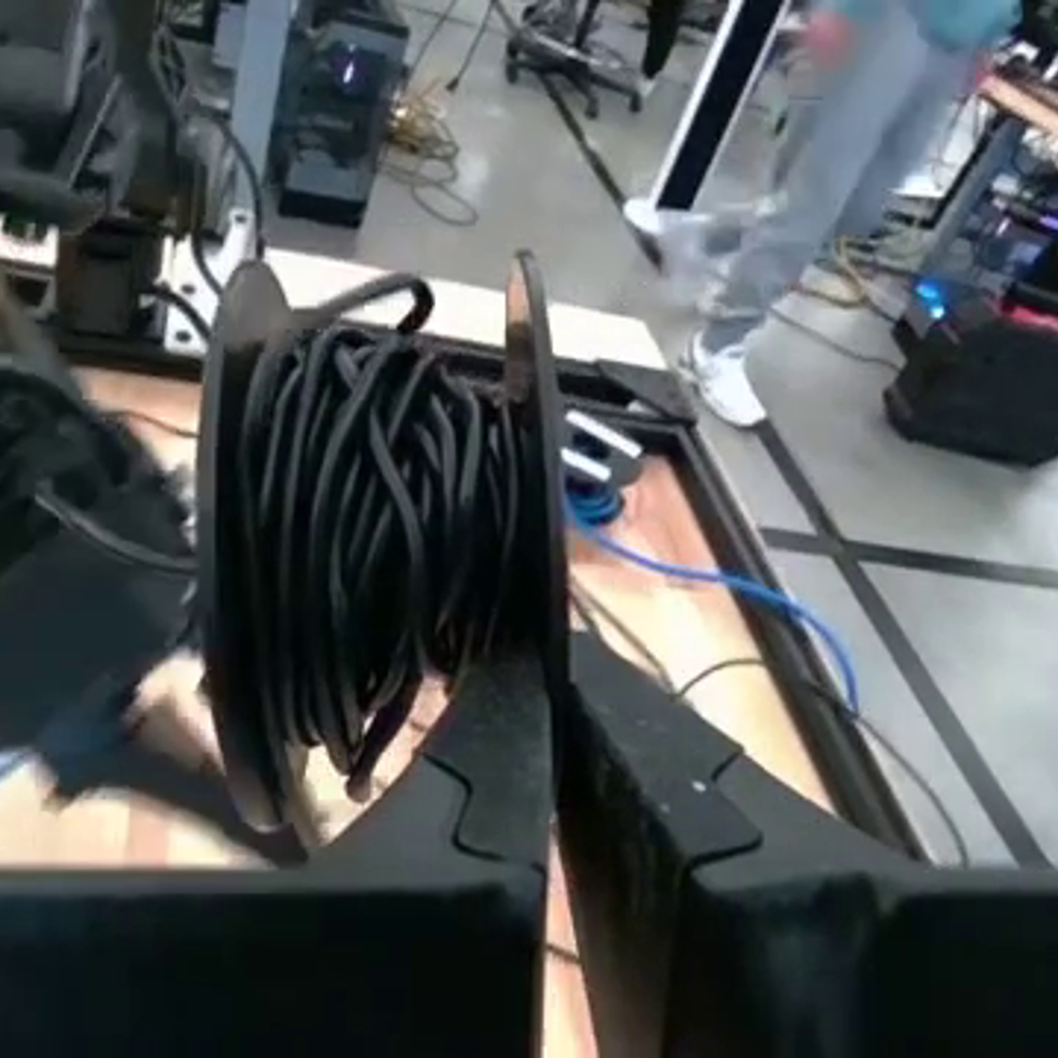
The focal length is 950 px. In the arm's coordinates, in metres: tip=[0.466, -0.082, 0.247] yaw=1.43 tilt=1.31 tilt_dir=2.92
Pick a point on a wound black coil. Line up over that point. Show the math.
Wound black coil: pixel (371, 559)
Where the gripper would land: (547, 681)
Gap right in the image ≈ -0.022 m
Gap up in the image ≈ 0.011 m
Image right, in the arm's axes = (cos(yaw), sin(yaw)) = (cos(1.43), sin(1.43)) = (0.140, 0.990)
Image up, in the arm's axes = (-sin(yaw), cos(yaw)) = (-0.990, 0.140)
Move = gap right · image right + gap up · image up = -0.022 · (0.140, 0.990) + 0.011 · (-0.990, 0.140) = (-0.014, -0.020) m
New position = tip + move = (0.466, -0.082) + (-0.014, -0.020) = (0.452, -0.102) m
Length of the move = √((-0.014)² + (-0.020)²) = 0.024 m
Already lined up (within 0.02 m)? 0.024 ≥ 0.02, so no
